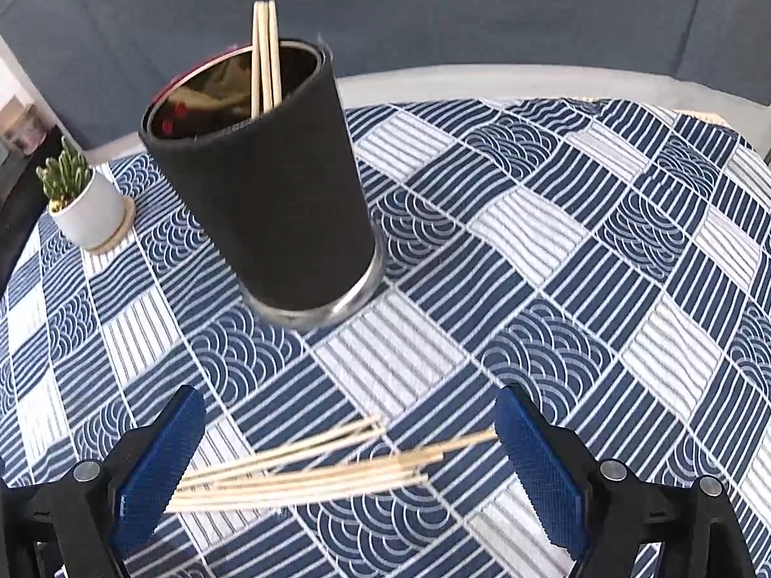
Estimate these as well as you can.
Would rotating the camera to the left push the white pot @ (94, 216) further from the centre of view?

No

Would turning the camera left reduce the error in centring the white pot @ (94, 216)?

Yes

